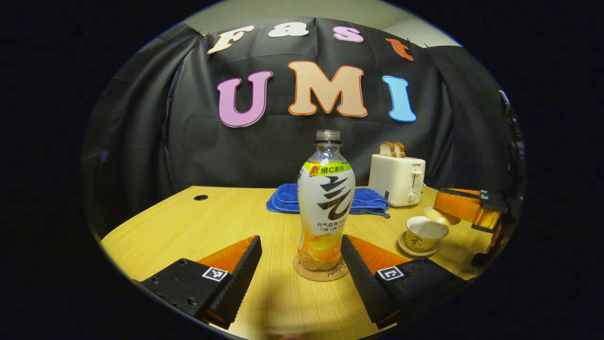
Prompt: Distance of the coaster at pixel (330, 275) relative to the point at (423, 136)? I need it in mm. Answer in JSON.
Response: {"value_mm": 809}

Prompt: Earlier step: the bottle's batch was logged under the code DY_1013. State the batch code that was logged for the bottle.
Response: DY_1013

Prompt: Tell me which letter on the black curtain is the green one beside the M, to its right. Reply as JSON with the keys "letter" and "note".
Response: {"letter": "I", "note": "The letter to the right of the M is blue, not green."}

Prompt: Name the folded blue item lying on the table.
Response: A folded cloth or towel

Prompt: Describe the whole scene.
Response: A light wooden table stands in front of a black curtain decorated with colourful letters reading "Fast UMI". On the table are a labelled drink bottle, a folded blue cloth, a pale toaster holding bread, and a small white cup. Black and orange gripper jaws reach in from the bottom, and another orange and black device is at the right.

